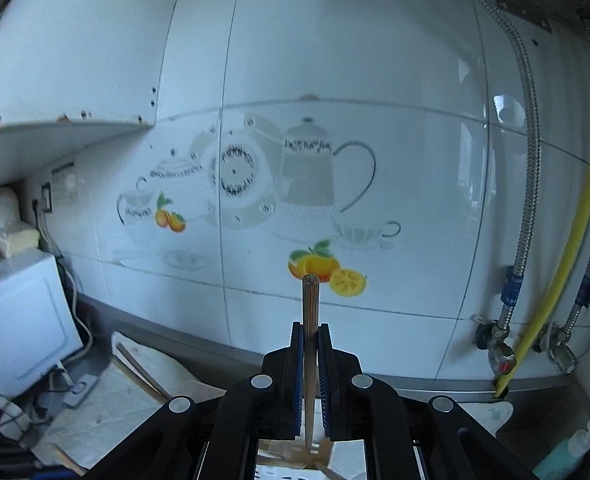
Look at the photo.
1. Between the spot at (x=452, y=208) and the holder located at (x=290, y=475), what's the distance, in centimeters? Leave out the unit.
35.4
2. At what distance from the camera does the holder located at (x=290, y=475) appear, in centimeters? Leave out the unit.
20.4
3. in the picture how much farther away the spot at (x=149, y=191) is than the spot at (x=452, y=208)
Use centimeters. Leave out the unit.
10.9
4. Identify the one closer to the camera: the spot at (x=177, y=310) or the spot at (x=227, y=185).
spot at (x=227, y=185)
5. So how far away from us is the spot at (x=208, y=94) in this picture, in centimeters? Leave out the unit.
30.7
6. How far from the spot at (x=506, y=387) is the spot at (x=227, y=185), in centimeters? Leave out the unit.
51.6
